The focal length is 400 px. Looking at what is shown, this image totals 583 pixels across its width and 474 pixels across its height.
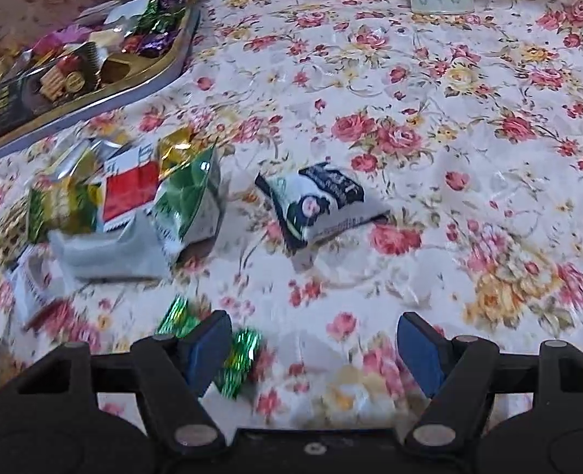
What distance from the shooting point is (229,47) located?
1.087 ft

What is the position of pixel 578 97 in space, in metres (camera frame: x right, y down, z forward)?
(0.203, -0.098, 0.224)

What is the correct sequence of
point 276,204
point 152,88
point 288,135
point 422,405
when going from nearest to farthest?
point 422,405 < point 276,204 < point 288,135 < point 152,88

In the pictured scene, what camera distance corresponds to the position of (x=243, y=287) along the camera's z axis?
211 millimetres

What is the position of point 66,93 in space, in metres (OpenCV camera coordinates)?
(-0.211, -0.129, 0.320)

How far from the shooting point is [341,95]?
276mm

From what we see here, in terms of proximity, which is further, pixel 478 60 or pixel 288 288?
pixel 478 60

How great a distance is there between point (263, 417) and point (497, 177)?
17.8cm

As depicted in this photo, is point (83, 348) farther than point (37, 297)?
No

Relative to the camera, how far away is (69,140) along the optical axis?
0.322m

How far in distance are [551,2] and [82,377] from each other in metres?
0.408

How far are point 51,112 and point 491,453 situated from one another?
40.2 cm

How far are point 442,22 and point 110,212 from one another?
306mm

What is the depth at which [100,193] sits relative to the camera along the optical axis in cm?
27.8

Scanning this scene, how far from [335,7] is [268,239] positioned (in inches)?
10.95

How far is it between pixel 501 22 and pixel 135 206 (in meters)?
0.336

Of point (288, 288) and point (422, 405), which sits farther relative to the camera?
point (288, 288)

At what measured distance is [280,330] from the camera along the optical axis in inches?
7.61

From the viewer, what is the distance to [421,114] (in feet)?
0.815

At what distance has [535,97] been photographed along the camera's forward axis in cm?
23.5

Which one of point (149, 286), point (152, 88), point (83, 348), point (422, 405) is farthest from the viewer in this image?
point (152, 88)

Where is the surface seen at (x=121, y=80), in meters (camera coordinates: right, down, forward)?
(-0.148, -0.132, 0.310)

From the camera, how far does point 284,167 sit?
250 mm
